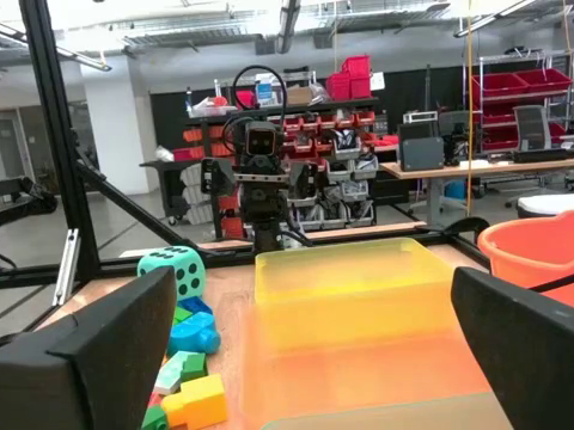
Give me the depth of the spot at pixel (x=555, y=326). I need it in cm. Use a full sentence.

The range from the camera to the spot at pixel (x=555, y=326) is 7.2 centimeters.

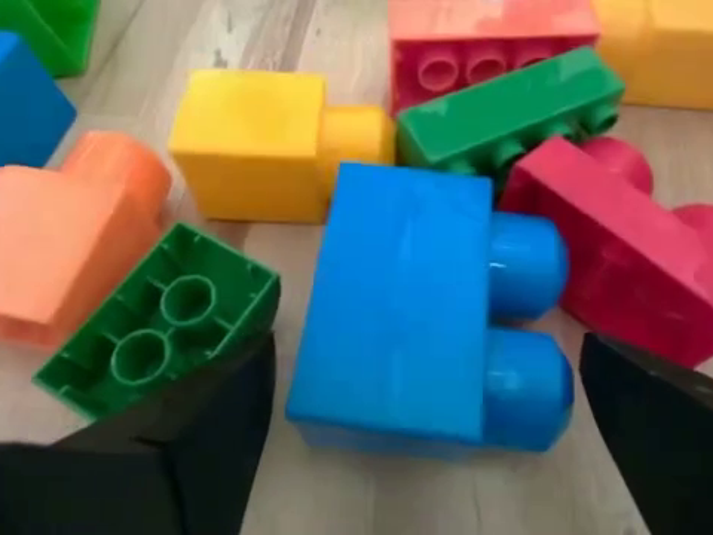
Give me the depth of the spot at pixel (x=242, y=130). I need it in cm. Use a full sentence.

The range from the camera to the spot at pixel (x=242, y=130) is 12.3 centimeters.

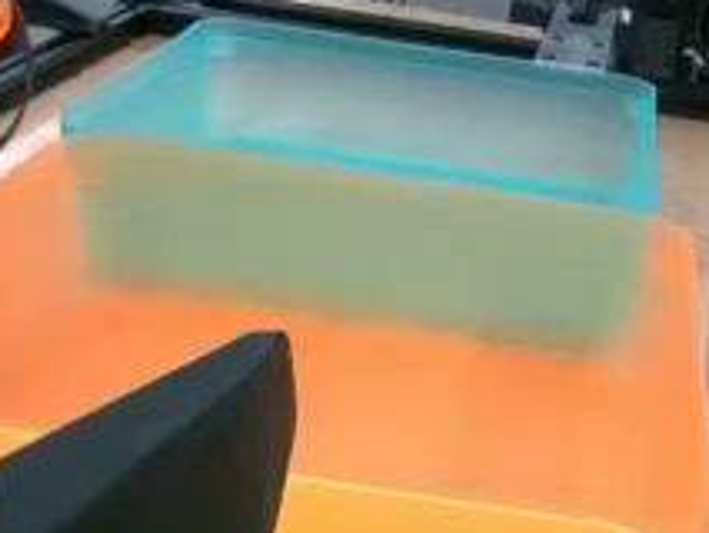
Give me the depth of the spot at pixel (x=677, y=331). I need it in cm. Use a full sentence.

The range from the camera to the spot at pixel (x=677, y=331) is 39.3 centimeters.

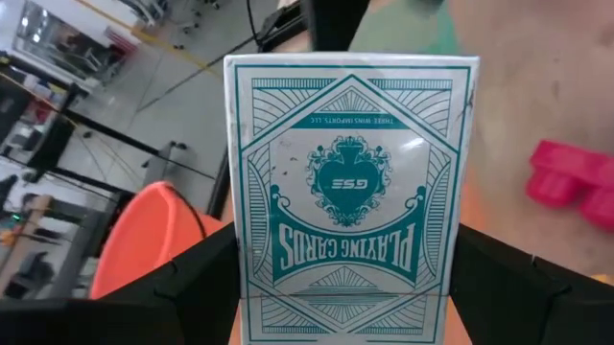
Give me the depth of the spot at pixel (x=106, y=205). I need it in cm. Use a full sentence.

The range from the camera to the spot at pixel (x=106, y=205) is 229.5 centimeters.

